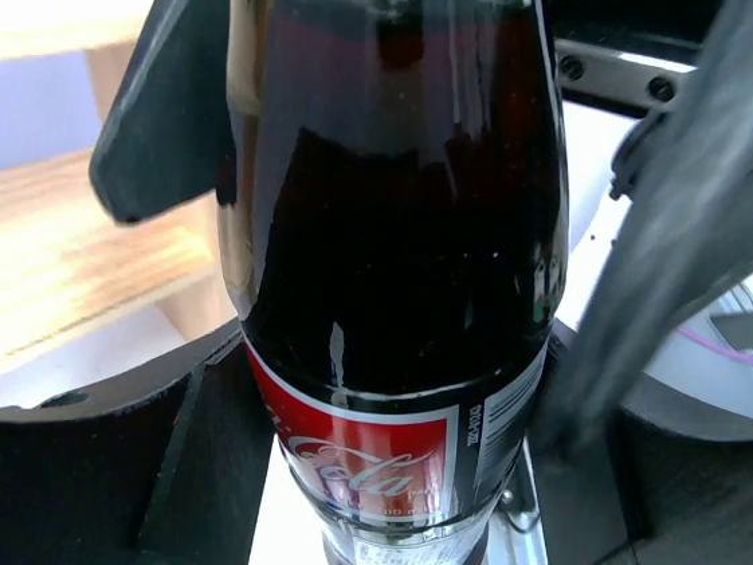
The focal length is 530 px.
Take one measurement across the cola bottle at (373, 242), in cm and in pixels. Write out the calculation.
Physical span ≈ 5.0 cm
Opposite edges: (222, 242), (565, 242)
Apparent span = 565 − 222 = 343 px
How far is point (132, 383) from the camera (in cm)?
8.5
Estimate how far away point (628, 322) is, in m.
0.060
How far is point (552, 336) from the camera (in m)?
0.112
